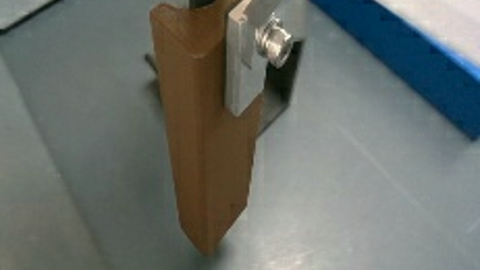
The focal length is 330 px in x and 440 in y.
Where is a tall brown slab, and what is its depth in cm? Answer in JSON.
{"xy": [210, 148], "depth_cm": 16.7}
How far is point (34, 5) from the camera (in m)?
0.421
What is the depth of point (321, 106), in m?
0.356
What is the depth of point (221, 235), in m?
0.238
